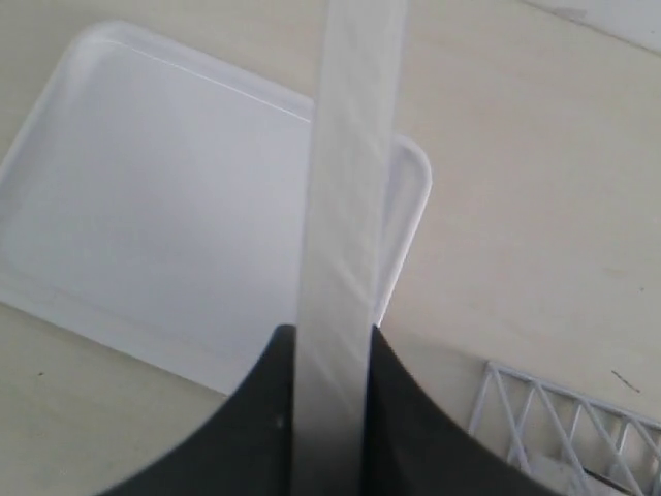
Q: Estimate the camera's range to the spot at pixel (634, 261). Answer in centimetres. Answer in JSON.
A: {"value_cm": 35.0}
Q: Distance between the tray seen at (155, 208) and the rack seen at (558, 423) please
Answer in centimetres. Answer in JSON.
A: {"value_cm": 29.0}
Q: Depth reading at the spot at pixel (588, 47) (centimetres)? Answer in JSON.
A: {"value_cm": 37.8}
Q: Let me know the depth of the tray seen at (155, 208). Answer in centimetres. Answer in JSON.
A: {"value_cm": 33.3}
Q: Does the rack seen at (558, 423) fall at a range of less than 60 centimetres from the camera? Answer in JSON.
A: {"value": true}
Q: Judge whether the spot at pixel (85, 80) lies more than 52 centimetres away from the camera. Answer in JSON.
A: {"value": false}
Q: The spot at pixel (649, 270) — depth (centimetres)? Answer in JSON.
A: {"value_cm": 35.0}
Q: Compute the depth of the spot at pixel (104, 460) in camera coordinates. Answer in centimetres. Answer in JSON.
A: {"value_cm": 30.3}
